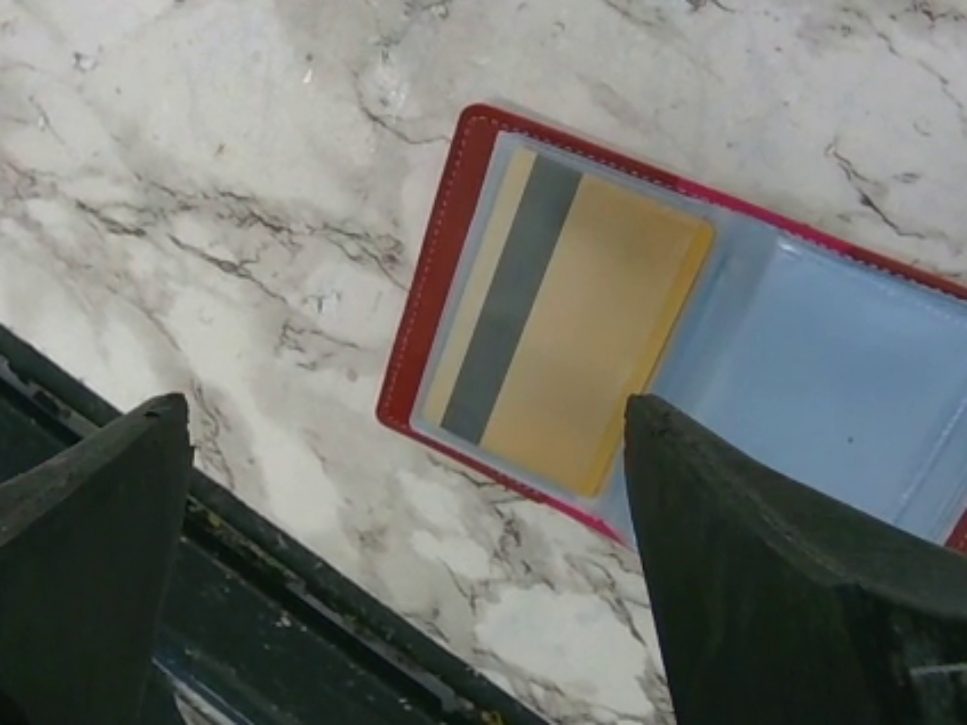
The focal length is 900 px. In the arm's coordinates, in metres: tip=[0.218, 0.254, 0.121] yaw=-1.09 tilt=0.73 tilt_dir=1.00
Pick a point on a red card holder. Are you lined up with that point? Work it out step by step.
Red card holder: at (481, 124)
Where the gripper would land, going straight down: (570, 285)
Gap right in the image ~ -0.026 m
Gap up in the image ~ 0.041 m
Image right, in the arm's axes = (cos(yaw), sin(yaw)) = (cos(-1.09), sin(-1.09)) = (0.462, -0.887)
Image up, in the arm's axes = (-sin(yaw), cos(yaw)) = (0.887, 0.462)
Move = gap right * image right + gap up * image up = -0.026 * (0.462, -0.887) + 0.041 * (0.887, 0.462) = (0.024, 0.042) m
Target = tip + move = (0.218, 0.254) + (0.024, 0.042) = (0.242, 0.296) m
Length of the move = sqrt(0.024**2 + 0.042**2) = 0.048 m
Lined up (within 0.02 m)? 0.048 >= 0.02, so no
